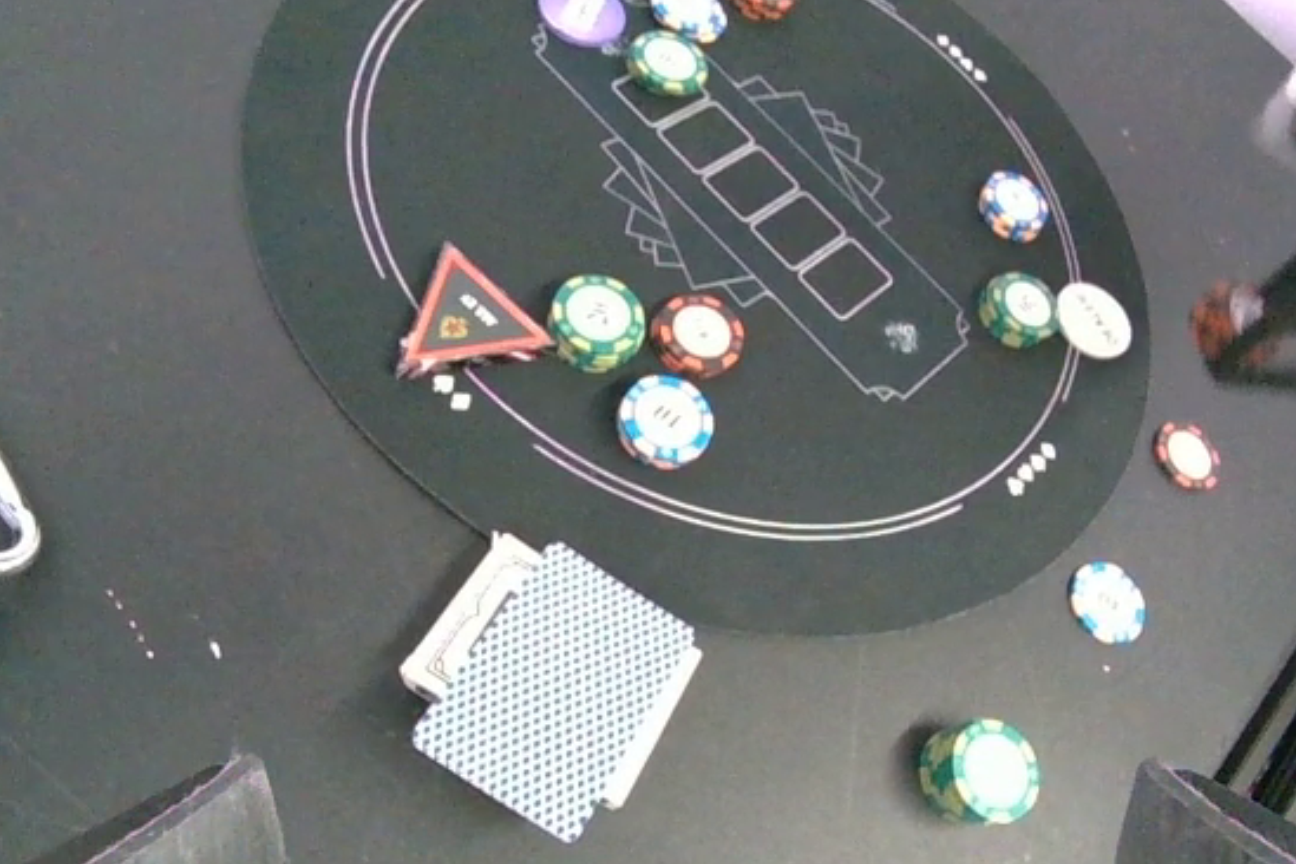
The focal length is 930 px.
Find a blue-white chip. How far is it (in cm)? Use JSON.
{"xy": [1108, 603], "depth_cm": 44.2}
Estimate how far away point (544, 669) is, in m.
0.319
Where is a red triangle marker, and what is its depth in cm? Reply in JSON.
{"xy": [468, 319], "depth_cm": 39.2}
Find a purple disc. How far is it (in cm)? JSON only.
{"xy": [584, 12], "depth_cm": 49.5}
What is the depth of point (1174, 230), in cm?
57.6
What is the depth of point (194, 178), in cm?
39.5
